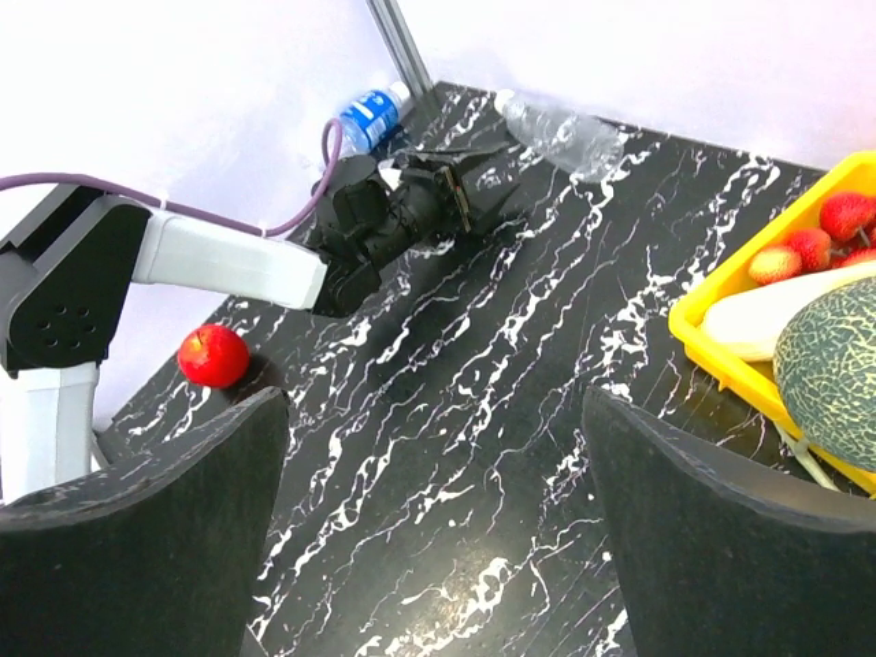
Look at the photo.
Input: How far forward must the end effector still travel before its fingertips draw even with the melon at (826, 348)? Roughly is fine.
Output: 11 centimetres more.
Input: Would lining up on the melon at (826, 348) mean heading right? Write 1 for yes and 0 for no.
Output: 1
